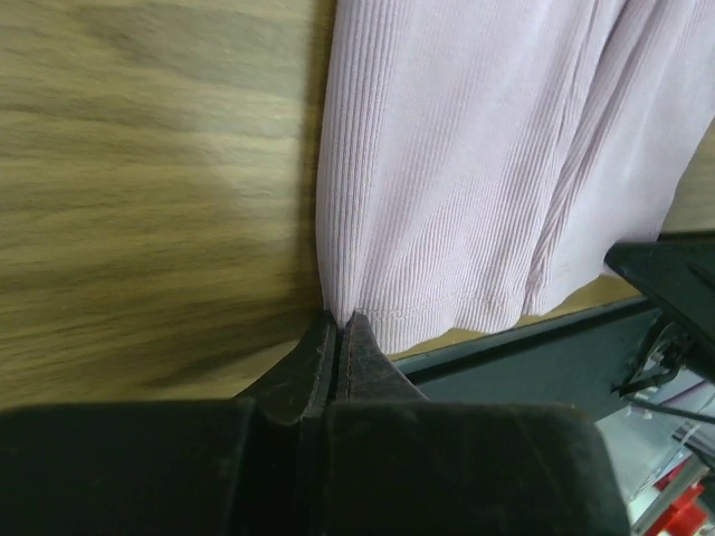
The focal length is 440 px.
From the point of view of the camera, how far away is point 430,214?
0.146 metres

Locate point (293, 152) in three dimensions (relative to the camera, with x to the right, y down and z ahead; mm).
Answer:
(-18, -32, 114)

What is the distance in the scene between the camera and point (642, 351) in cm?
36.4

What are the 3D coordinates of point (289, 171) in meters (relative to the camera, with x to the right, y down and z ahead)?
(-0.019, -0.027, 0.116)

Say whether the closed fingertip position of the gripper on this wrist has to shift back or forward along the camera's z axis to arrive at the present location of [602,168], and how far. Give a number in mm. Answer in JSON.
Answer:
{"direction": "forward", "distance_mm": 28}

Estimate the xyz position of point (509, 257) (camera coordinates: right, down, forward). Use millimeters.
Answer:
(61, -7, 177)

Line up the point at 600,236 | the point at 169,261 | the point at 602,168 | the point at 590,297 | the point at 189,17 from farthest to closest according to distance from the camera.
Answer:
the point at 590,297 > the point at 600,236 > the point at 602,168 > the point at 169,261 > the point at 189,17

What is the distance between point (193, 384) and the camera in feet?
0.448

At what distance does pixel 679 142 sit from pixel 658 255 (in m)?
0.056

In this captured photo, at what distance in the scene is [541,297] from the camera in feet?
0.652

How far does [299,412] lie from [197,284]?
65mm

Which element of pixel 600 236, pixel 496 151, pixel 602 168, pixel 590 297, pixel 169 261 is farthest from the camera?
pixel 590 297

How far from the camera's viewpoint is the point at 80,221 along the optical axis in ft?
0.315

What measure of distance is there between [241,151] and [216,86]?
1.6 cm

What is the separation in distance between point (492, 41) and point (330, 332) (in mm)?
95

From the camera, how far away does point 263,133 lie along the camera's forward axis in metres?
0.107

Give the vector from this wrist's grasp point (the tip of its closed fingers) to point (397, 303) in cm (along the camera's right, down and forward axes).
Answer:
(1.9, -0.6, 0.5)

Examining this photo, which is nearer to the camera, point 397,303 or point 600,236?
point 397,303

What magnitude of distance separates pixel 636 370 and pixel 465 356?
25.3 cm

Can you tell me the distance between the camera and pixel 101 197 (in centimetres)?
9.5

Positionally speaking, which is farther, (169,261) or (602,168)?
(602,168)

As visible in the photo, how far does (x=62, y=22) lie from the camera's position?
0.078 metres

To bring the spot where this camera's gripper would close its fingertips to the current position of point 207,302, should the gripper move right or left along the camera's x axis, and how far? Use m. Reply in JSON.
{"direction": "left", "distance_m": 0.038}

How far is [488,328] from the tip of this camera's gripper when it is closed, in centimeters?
7.8

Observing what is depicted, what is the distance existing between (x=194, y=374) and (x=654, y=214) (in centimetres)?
23.8

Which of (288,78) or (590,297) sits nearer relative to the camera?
(288,78)

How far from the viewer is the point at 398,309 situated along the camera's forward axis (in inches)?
6.15
